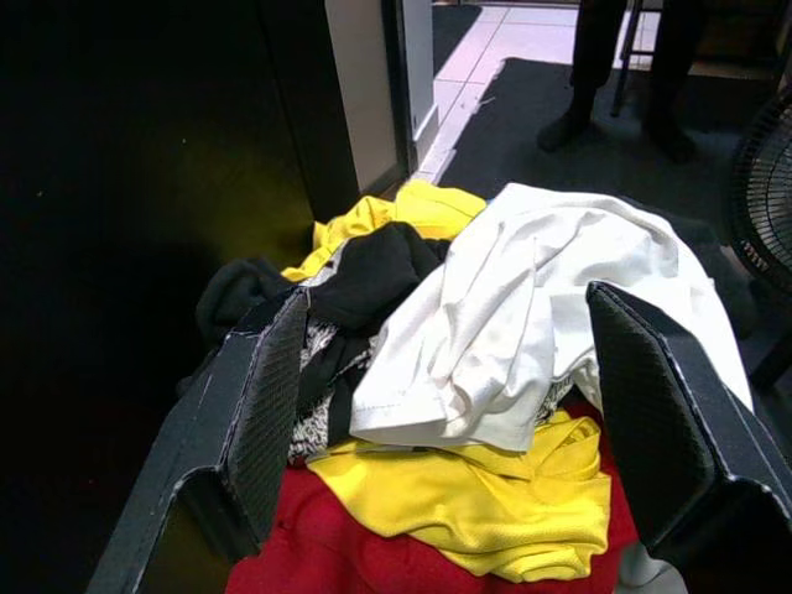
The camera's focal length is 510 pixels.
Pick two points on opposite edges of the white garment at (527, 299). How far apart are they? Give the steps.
Actual size ~ 12.6 cm
Endpoints: (506, 188), (546, 394)
Apparent size = sqrt((546 - 506)**2 + (394 - 188)**2) = 210 px
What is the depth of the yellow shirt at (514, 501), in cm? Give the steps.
Actual size ~ 14.6 cm
Endpoints: (364, 524), (609, 488)
Apparent size = sqrt((609 - 364)**2 + (524 - 488)**2) = 248 px
Depth = focal length * actual size / apparent size = 510 * 14.6 / 248 = 30.0 cm
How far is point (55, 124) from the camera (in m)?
0.23
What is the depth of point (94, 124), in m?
0.25
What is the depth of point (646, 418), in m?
0.08
